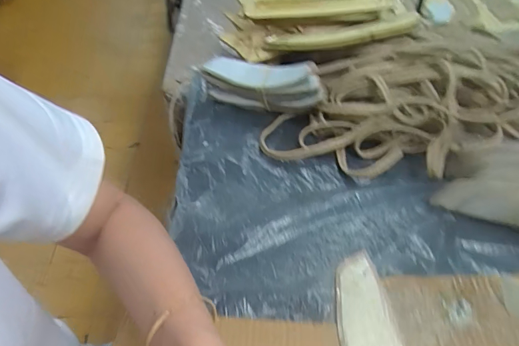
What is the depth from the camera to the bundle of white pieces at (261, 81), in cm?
56.3
